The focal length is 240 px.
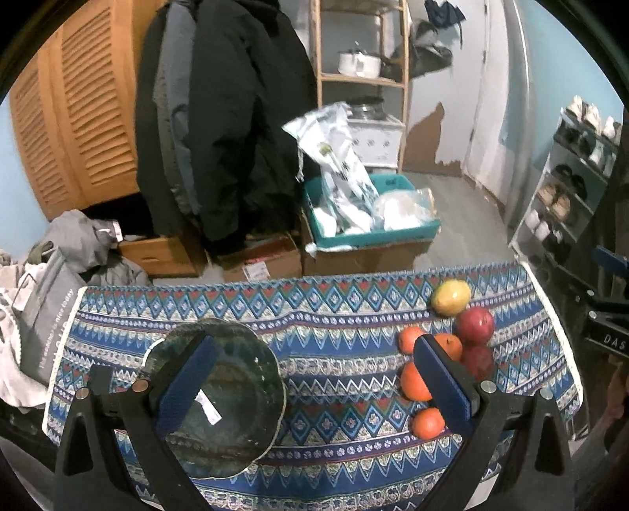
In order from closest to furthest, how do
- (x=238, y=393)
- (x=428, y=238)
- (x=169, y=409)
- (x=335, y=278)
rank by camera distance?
(x=169, y=409), (x=238, y=393), (x=335, y=278), (x=428, y=238)

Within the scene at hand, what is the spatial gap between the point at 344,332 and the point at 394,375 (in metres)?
0.107

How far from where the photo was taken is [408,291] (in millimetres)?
417

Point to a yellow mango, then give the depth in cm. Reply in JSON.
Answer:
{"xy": [451, 297], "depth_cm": 35.9}

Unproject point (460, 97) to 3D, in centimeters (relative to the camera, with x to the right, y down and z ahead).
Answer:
(104.6, -119.1, 116.1)

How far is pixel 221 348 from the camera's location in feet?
1.101

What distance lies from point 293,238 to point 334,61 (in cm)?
74.5

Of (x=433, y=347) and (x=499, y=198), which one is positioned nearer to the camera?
(x=433, y=347)

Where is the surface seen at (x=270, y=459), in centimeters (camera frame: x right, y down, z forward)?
(-5.6, 25.4, 23.6)

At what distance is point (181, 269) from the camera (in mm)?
861

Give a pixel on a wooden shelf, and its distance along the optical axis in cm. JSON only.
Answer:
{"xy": [360, 80], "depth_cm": 58.4}

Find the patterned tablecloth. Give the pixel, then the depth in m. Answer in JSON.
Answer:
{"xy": [334, 354], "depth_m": 0.342}

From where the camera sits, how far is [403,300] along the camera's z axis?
411 mm

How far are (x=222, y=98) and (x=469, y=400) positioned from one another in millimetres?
590

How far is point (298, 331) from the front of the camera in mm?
349

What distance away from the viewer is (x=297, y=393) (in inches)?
11.35

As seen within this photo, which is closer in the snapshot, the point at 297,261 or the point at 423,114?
the point at 297,261

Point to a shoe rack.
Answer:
(570, 185)

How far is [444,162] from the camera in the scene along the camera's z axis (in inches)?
61.90

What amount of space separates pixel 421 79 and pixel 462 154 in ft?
2.347

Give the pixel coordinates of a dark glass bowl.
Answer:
(220, 397)

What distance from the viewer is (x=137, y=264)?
81.8 cm
